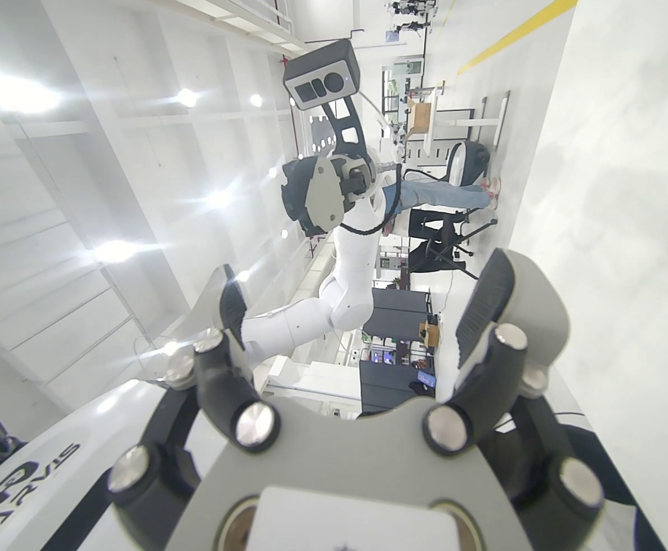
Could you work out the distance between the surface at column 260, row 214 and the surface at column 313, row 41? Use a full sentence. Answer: The distance separating the surface at column 260, row 214 and the surface at column 313, row 41 is roughly 4.76 metres.
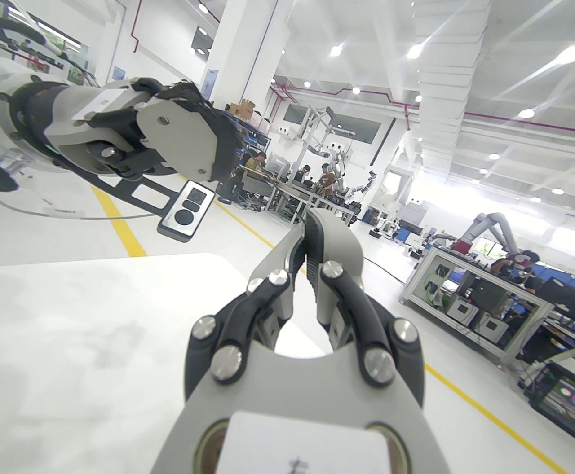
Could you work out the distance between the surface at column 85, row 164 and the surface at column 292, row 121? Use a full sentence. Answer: The distance separating the surface at column 85, row 164 and the surface at column 292, row 121 is roughly 7.69 metres.
